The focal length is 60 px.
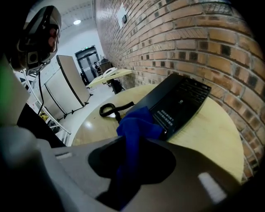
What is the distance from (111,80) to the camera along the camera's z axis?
100.5 cm

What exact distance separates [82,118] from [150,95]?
6.278ft

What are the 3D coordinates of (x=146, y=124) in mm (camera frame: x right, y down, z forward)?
(24, 35, 112)

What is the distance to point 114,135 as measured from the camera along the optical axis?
0.511 ft

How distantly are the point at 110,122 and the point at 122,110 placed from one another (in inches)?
2.37

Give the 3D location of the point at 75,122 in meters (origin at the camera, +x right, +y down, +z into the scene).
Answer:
(-1.577, 0.434, 1.323)

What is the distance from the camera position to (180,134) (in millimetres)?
124

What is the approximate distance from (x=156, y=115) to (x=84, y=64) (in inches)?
251.17

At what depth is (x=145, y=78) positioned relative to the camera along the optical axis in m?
0.683

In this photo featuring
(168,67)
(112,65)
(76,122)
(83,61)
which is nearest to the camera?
(168,67)

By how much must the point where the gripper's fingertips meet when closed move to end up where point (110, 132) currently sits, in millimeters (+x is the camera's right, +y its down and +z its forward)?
(-59, 22, 60)

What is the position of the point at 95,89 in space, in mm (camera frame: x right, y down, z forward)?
(-2143, -947, 3127)

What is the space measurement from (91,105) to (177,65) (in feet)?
7.282

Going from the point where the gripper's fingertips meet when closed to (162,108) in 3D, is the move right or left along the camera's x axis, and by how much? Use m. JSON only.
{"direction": "right", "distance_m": 0.069}

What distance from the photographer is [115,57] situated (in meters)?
1.380

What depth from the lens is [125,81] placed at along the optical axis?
5.083ft

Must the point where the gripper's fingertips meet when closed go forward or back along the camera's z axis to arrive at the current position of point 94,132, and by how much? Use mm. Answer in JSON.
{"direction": "forward", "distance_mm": 66}

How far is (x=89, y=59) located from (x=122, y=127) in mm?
6278

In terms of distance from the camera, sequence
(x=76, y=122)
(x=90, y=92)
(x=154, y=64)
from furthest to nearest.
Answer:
1. (x=90, y=92)
2. (x=76, y=122)
3. (x=154, y=64)

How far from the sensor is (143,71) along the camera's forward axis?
64.9 centimetres

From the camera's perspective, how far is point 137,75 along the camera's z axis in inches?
32.11

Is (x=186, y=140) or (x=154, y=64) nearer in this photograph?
(x=186, y=140)

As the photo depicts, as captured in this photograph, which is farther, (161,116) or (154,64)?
(154,64)

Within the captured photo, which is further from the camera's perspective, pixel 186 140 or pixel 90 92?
pixel 90 92

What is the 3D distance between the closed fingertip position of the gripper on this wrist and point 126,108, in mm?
113

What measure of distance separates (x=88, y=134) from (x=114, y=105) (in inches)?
5.95

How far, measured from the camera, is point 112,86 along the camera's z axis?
1.089 m
